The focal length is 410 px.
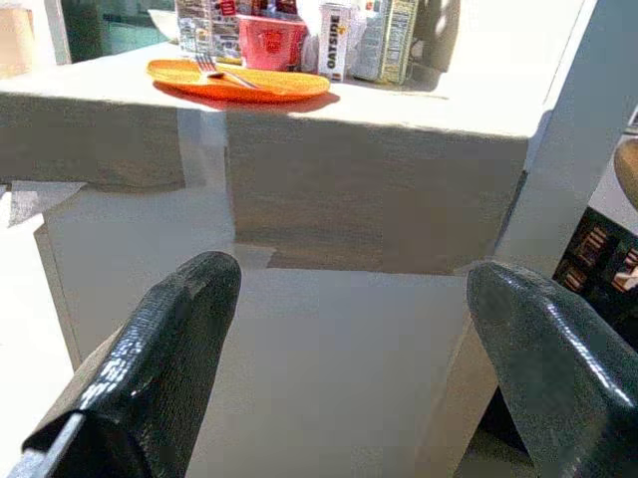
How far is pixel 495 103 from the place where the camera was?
0.531 m

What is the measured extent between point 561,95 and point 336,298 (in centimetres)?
34.5

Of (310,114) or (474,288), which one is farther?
(310,114)

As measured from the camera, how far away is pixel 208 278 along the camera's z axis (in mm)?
82

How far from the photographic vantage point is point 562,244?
52.0 centimetres

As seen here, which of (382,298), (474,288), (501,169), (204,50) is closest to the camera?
(474,288)

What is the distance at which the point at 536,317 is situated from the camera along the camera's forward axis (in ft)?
0.243

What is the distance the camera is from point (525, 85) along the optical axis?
48.8cm

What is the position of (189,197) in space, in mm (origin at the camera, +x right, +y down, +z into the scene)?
(-147, -46, 446)

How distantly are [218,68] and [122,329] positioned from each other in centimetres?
60.3

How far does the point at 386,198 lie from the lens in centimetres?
45.6

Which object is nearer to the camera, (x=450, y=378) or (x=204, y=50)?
(x=450, y=378)

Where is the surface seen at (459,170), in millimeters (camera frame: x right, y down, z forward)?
(149, -75, 444)

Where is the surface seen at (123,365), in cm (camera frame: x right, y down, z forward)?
(-3.0, 1.9, 6.0)

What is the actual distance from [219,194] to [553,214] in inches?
15.70

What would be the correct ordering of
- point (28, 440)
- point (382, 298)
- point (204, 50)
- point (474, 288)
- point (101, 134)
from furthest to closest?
point (204, 50), point (382, 298), point (101, 134), point (474, 288), point (28, 440)

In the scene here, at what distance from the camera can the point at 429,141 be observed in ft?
1.395

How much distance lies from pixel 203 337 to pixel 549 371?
0.210 ft

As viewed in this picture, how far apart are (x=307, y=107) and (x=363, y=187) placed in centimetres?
10.6

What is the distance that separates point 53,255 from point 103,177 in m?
0.140

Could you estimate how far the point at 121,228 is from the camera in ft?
1.504

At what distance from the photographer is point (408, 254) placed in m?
0.504

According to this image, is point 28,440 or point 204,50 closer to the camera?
point 28,440
